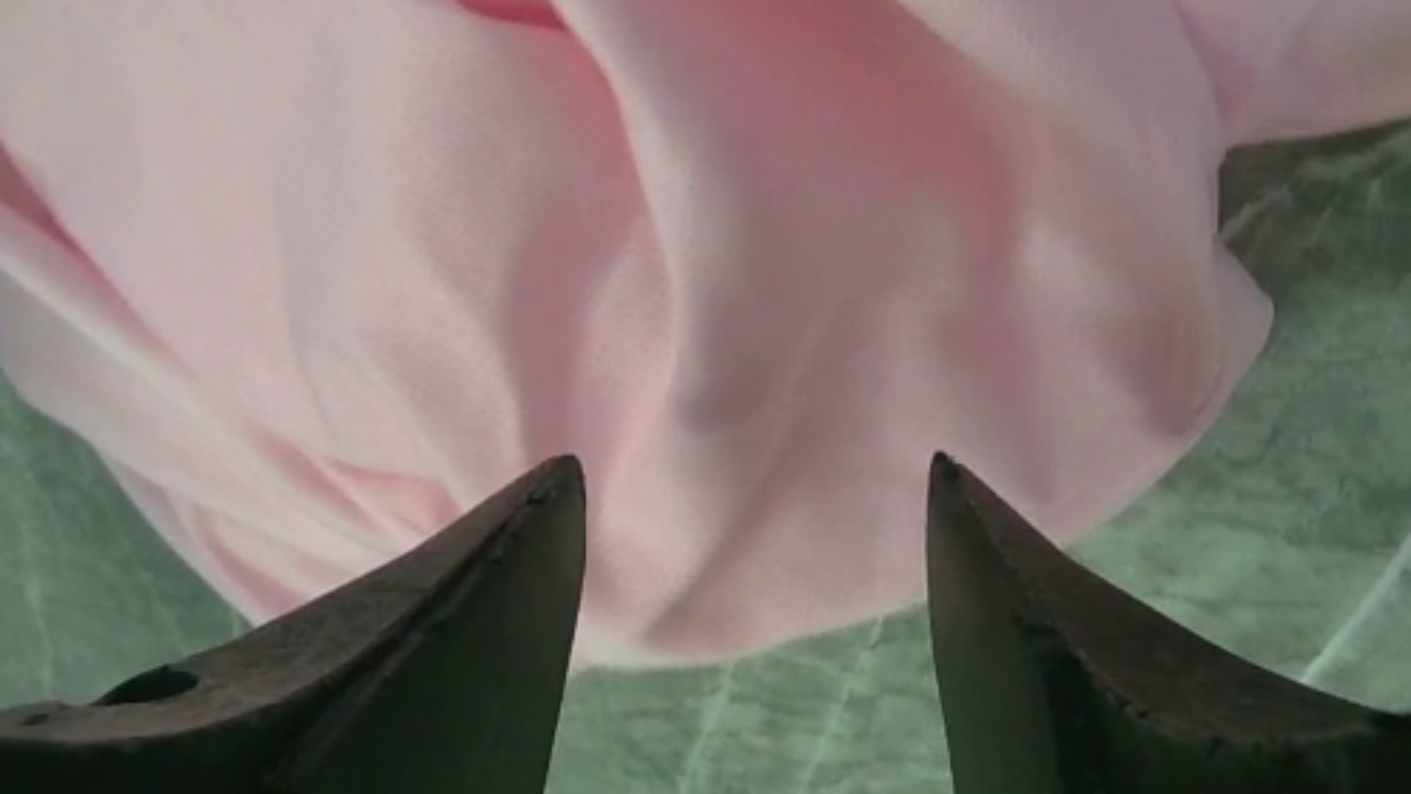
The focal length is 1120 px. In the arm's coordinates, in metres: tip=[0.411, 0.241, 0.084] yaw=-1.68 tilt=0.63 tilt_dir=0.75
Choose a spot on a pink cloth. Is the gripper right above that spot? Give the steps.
Pink cloth: at (416, 81)
Spot straight below the gripper: (830, 406)
Offset right in the picture ≈ -0.059 m
Offset up in the picture ≈ 0.046 m
Picture right, in the arm's axes = (cos(yaw), sin(yaw)) = (cos(-1.68), sin(-1.68)) = (-0.109, -0.994)
Picture up, in the arm's axes = (-sin(yaw), cos(yaw)) = (0.994, -0.109)
Move = offset right * picture right + offset up * picture up = -0.059 * (-0.109, -0.994) + 0.046 * (0.994, -0.109) = (0.052, 0.054) m
Target = tip + move = (0.411, 0.241) + (0.052, 0.054) = (0.463, 0.295) m
Distance to move = sqrt(0.052^2 + 0.054^2) = 0.075 m
Lined up (within 0.02 m)? 0.075 >= 0.02, so no
